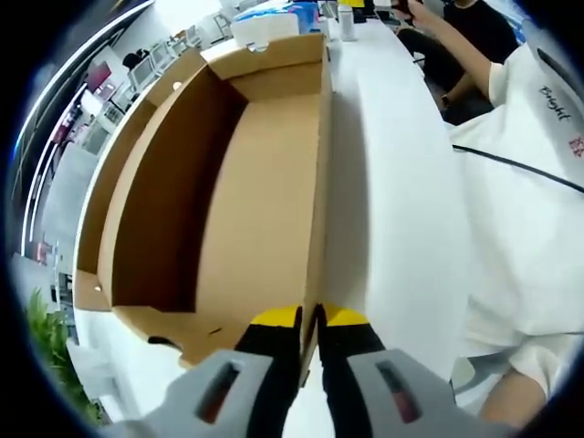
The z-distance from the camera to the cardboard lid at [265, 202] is 18 centimetres.
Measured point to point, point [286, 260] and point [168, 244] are 12 centimetres apart.
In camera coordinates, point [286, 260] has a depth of 16 centimetres.
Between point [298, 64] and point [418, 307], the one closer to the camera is point [418, 307].
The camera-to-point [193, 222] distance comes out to 18 centimetres.
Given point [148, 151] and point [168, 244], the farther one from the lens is point [168, 244].
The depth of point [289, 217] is 17 centimetres.
